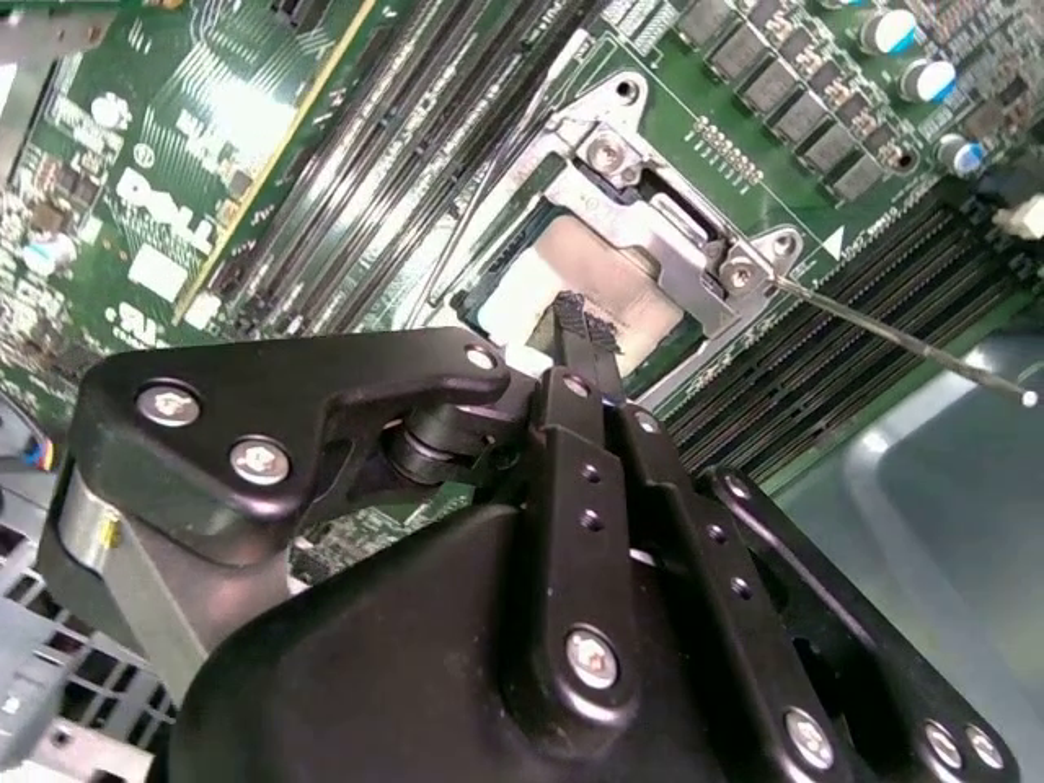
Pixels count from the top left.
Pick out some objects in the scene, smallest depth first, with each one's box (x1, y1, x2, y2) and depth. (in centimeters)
- silver cylindrical capacitor: [860, 10, 918, 55]; 13.3 cm
- silver cylindrical capacitor: [900, 59, 958, 103]; 13.7 cm
- silver cylindrical capacitor: [936, 134, 987, 178]; 14.5 cm
- green motherboard: [0, 0, 1044, 432]; 16.2 cm
- silver cylindrical capacitor: [21, 233, 77, 277]; 16.7 cm

